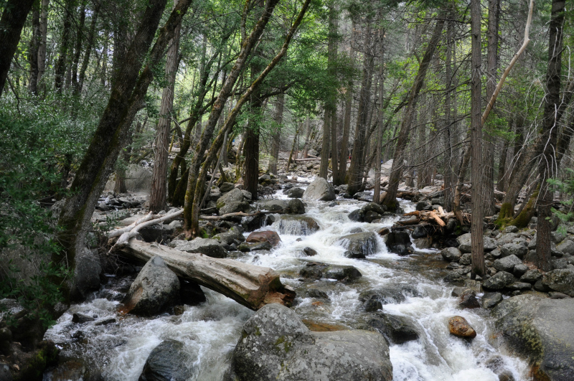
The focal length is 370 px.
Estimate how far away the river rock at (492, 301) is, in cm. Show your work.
Opposite edges: (481, 299), (502, 299)
Physical size: about 38.3 cm
Apparent size = 502 - 481 = 21 px
Depth = focal length * physical size / apparent size = 370 * 38.3 / 21 = 674.8 cm
